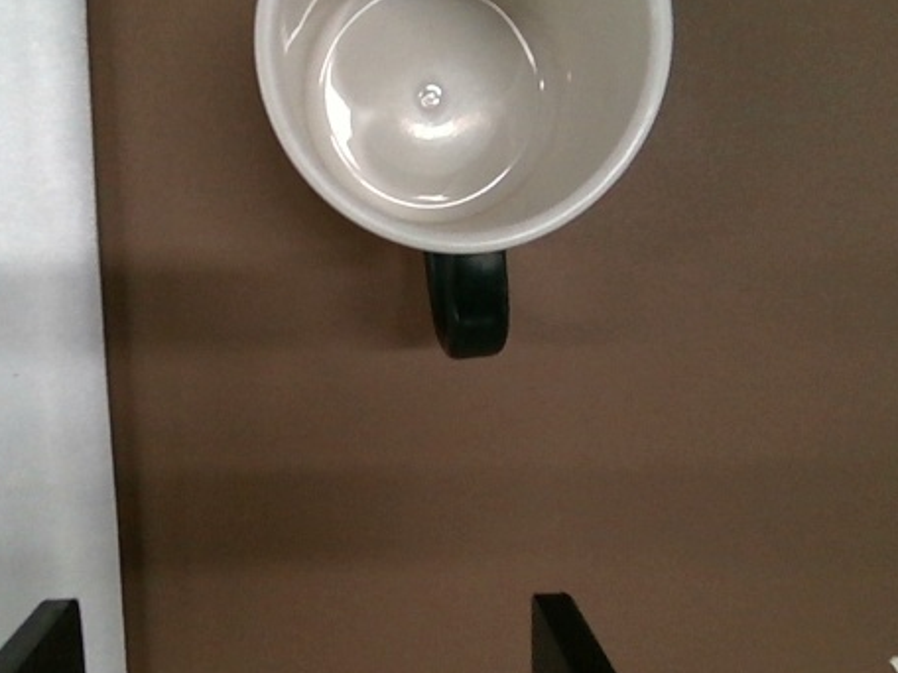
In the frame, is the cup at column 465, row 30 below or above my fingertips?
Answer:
above
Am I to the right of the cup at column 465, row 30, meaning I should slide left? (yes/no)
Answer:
no
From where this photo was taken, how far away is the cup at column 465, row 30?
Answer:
about 255 millimeters
